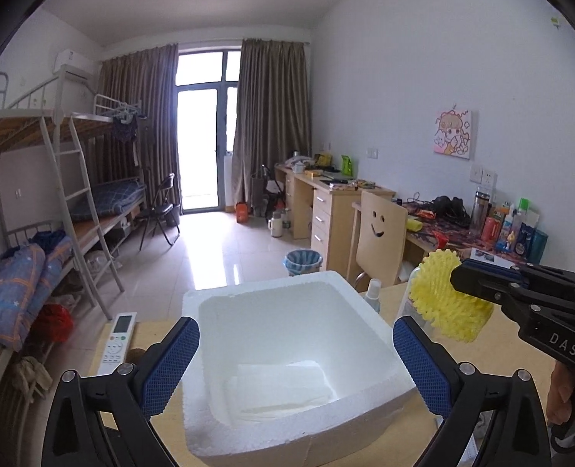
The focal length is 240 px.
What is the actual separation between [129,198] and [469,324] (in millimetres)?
3137

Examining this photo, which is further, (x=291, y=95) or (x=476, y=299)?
(x=291, y=95)

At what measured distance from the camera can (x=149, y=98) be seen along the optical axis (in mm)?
2544

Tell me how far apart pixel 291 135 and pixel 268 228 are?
1.493 m

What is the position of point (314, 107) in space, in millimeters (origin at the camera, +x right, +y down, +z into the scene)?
(375, -1852, 3123)

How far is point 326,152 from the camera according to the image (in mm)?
2902

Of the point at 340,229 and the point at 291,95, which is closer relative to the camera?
the point at 340,229

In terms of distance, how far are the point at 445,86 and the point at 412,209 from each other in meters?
0.872

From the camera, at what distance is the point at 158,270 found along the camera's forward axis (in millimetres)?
1945

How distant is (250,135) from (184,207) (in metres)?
1.487

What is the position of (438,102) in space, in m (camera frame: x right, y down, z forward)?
(0.956, -0.869, 1.133)

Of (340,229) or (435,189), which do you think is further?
(340,229)

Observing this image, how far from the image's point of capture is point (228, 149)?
131.90 inches

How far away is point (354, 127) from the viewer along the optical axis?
2.208 meters

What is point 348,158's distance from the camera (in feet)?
7.445

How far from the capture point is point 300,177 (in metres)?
2.238

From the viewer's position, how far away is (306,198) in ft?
8.087

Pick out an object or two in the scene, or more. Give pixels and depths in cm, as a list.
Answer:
- white foam box (293,423): 10.7 cm
